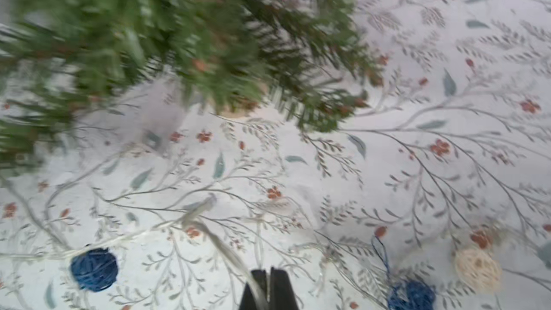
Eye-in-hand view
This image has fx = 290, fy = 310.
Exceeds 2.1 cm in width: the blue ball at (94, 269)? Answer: Yes.
